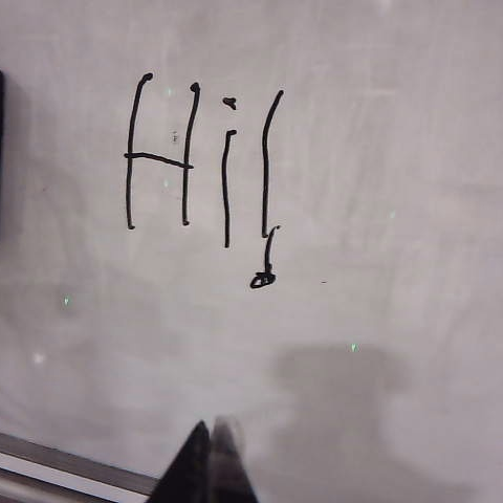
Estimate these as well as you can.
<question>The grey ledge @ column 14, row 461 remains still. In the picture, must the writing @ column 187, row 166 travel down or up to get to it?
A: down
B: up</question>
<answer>A: down</answer>
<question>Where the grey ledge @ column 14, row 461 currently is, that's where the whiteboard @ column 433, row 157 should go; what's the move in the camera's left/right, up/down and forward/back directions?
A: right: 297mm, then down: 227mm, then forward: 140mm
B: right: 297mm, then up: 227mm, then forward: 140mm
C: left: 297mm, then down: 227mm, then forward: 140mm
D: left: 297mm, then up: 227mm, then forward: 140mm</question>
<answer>C: left: 297mm, then down: 227mm, then forward: 140mm</answer>
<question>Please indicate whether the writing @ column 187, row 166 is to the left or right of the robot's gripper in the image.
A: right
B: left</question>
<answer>B: left</answer>
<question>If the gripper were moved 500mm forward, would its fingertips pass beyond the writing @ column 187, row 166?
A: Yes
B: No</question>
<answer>A: Yes</answer>
